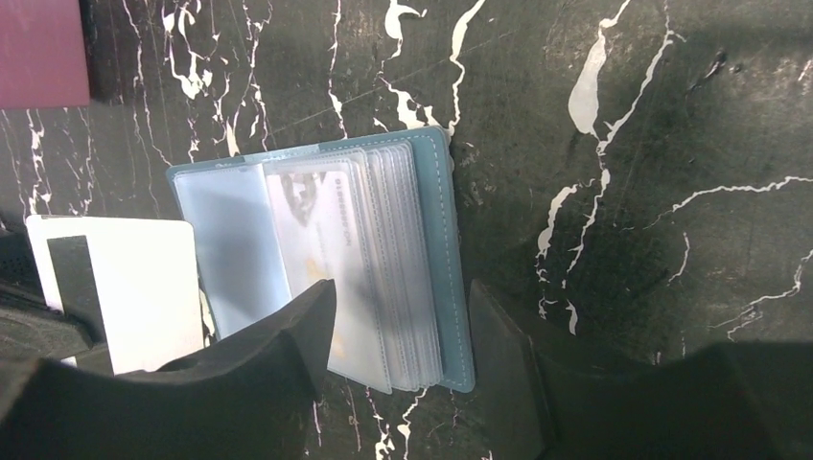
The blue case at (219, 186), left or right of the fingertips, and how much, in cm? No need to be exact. left 9
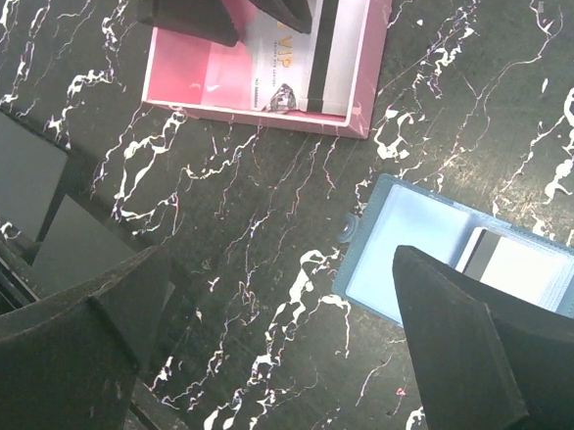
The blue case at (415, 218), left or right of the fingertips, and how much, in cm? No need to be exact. right 10
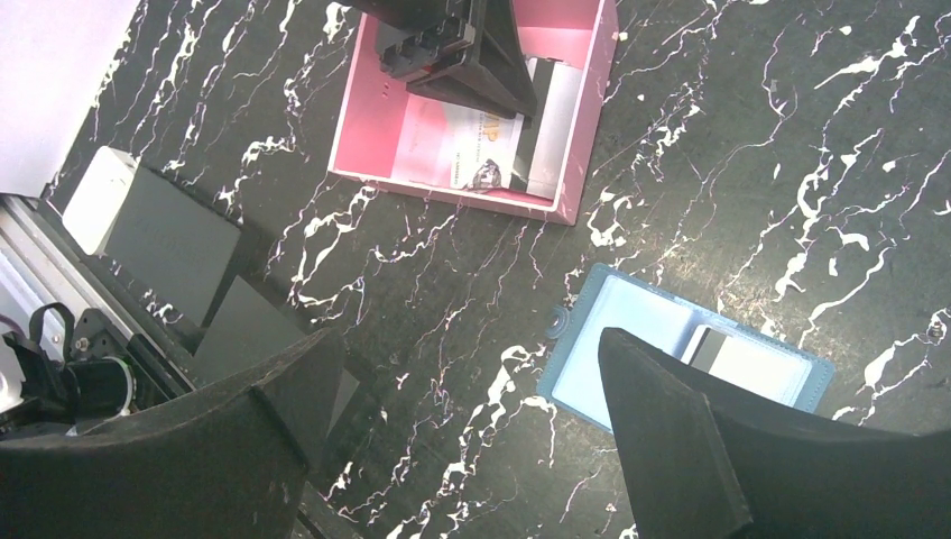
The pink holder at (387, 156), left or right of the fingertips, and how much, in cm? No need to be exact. left 7
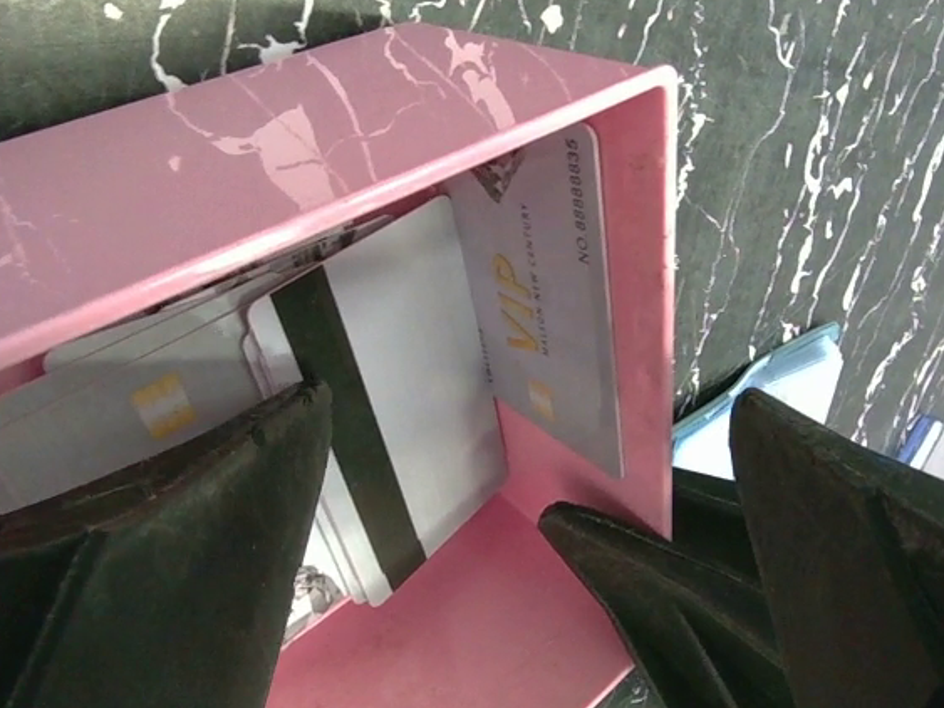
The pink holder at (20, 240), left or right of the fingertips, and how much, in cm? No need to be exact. left 6
